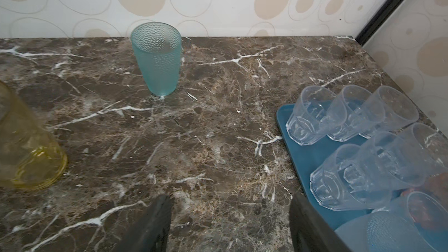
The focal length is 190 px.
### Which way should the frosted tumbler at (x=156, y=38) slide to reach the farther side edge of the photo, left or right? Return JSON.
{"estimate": "right"}

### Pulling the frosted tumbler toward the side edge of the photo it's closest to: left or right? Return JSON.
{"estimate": "left"}

